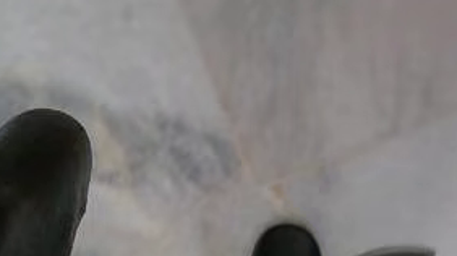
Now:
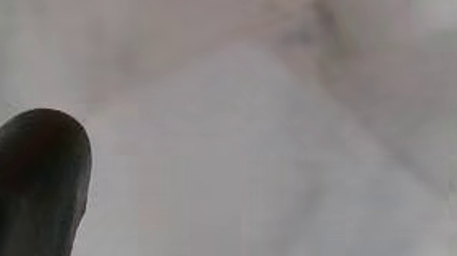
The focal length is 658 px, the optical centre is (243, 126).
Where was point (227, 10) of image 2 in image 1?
out of view
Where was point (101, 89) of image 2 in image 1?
[401, 118]
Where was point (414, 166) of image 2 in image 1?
out of view
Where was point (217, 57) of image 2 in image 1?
out of view
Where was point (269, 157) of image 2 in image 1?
out of view
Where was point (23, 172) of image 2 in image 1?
on the gripper
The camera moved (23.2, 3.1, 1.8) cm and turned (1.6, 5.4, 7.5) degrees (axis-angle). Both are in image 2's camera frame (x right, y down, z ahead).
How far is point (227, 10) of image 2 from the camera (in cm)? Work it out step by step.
In image 1: out of view, so can't triangulate
Depth ≈ 66.1 cm
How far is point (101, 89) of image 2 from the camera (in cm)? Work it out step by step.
In image 1: (401, 118)
Lens distortion: small
Without the rotation = (401, 118) rotated by (-1.6, -5.4, -7.5) degrees = (336, 120)
Parallax in x = 336 - 101 = 235 px
Pixels from centre = 336 - 243 = 93 px
Depth = (focal length * move right - pixels from centre * move ahead) / parallax = (658 * 23.2 - 93 * 1.8) / 235 = (15265.6 - 167.4) / 235 = 15098.2 / 235 = 64.2 cm
